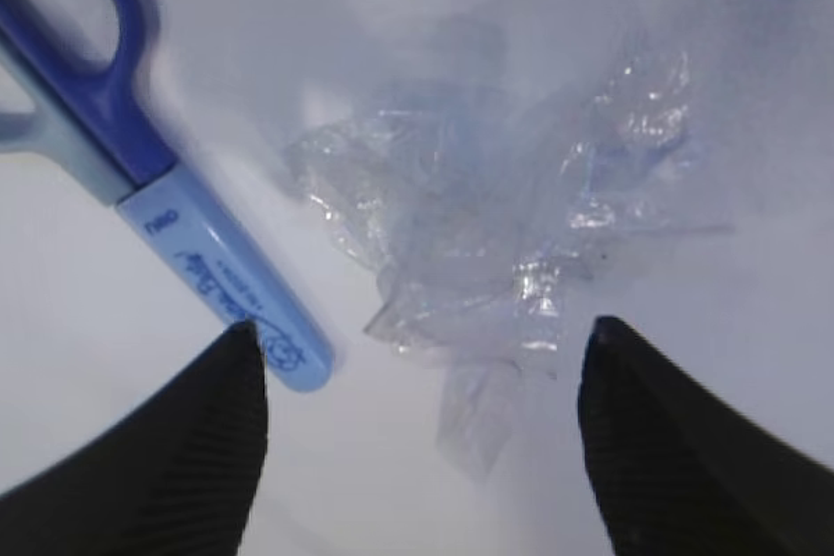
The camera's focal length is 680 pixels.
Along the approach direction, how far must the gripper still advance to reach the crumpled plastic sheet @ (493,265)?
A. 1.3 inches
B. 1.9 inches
B
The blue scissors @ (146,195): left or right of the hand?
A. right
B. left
B
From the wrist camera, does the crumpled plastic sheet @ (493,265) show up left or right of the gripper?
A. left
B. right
B
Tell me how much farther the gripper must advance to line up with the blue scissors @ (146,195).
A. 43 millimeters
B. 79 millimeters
A
